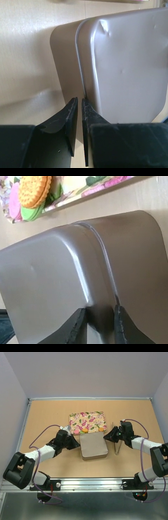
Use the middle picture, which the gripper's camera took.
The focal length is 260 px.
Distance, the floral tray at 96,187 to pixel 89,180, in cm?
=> roughly 2.8 cm
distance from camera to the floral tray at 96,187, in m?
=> roughly 0.196 m
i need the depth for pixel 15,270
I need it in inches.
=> roughly 8.5 in
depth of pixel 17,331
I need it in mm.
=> roughly 259 mm
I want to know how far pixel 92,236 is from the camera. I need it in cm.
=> roughly 14.5 cm
